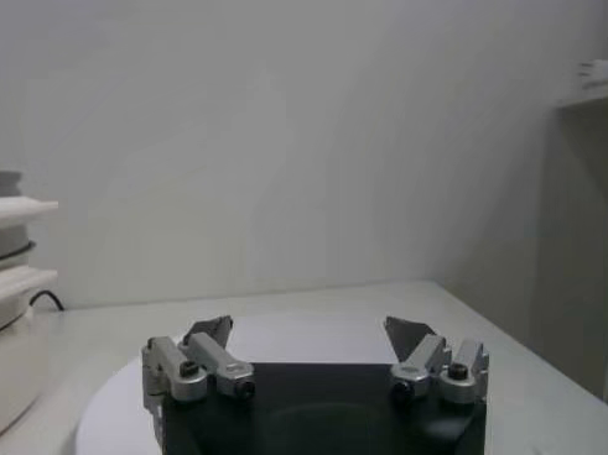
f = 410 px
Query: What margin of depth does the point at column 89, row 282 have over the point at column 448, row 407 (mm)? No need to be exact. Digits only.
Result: 531
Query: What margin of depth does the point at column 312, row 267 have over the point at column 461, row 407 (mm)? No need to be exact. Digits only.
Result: 569
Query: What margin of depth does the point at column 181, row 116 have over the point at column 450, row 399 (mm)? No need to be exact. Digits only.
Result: 504
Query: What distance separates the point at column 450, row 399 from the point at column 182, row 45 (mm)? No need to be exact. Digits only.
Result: 649
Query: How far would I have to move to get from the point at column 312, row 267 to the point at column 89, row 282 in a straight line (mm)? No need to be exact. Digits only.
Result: 380
